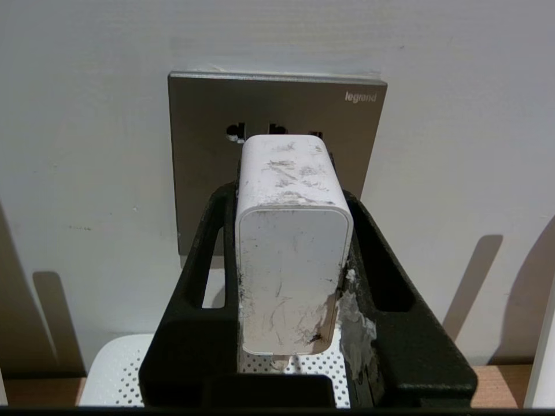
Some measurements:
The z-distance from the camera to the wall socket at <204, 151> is 0.16 meters.
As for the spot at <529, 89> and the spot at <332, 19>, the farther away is the spot at <529, 89>.
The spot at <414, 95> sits 0.16 meters from the camera.
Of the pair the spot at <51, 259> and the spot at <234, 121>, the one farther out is the spot at <51, 259>.
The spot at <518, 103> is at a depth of 0.17 meters.
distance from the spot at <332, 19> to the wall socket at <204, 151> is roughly 0.07 meters
